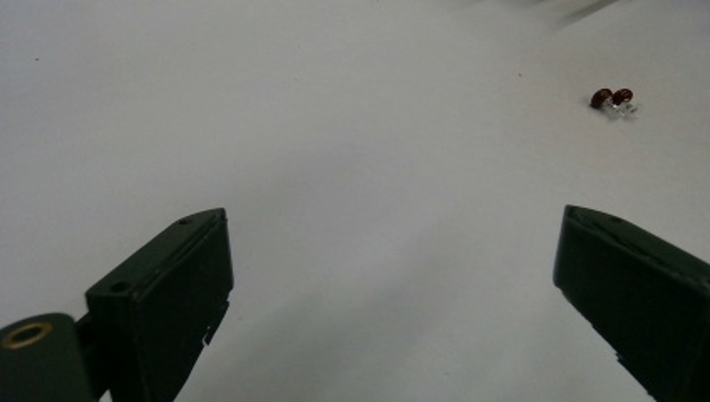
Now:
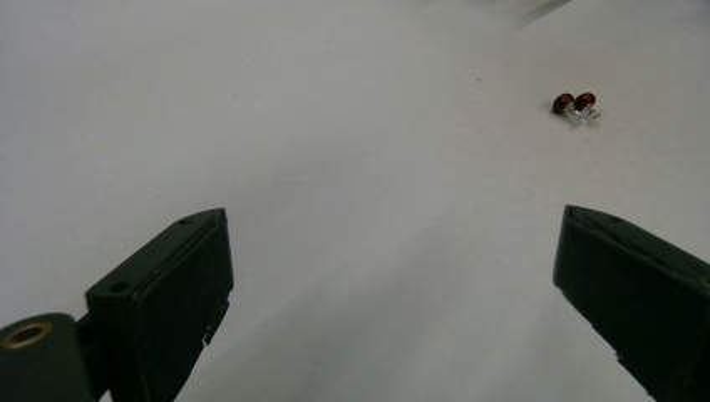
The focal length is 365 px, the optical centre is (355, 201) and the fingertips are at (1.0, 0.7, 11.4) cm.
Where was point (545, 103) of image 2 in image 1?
[584, 97]
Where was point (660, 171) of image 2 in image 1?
[696, 162]
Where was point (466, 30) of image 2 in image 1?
[507, 30]
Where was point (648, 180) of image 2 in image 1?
[685, 169]
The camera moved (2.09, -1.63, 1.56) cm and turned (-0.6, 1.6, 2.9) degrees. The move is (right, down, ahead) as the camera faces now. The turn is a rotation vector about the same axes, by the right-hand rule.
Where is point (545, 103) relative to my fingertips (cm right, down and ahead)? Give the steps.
Same point in image 1: (584, 97)
Lens distortion: small
Corrected for the turn = (584, 97) rotated by (0.6, -1.6, -2.9) degrees = (565, 84)
Disparity in x = 565 - 545 = 20 px
Pixels from centre = 565 - 355 = 210 px
Depth = (focal length × move right - pixels from centre × move ahead) / disparity = (365 × 2.09 - 210 × 1.56) / 20 = (762.85 - 327.6) / 20 = 435.25 / 20 = 21.8 cm
Right of the camera ≈ 11.5 cm
Down from the camera ≈ -5.9 cm
Offset = (right, down, depth) - fingertips = (11.5, -5.9, 21.8) - (1.0, 0.7, 11.4) = (10.5, -6.6, 10.4) cm
Between the fingers? no
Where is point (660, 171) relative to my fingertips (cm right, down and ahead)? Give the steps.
Same point in image 1: (696, 162)
Lens distortion: small
Corrected for the turn = (696, 162) rotated by (0.6, -1.6, -2.9) degrees = (675, 143)
Disparity in y = 143 - 171 = -28 px
Pixels from centre = 143 - 201 = -58 px
Depth = (focal length × move down - pixels from centre × move ahead) / disparity = (365 × (-1.63) - (-58) × 1.56) / (-28) = (-594.95 - (-90.48)) / (-28) = -504.47 / (-28) = 18.0 cm
Right of the camera ≈ 15.3 cm
Down from the camera ≈ -1.5 cm
Offset = (right, down, depth) - fingertips = (15.3, -1.5, 18.0) - (1.0, 0.7, 11.4) = (14.3, -2.2, 6.6) cm
Between the fingers? no
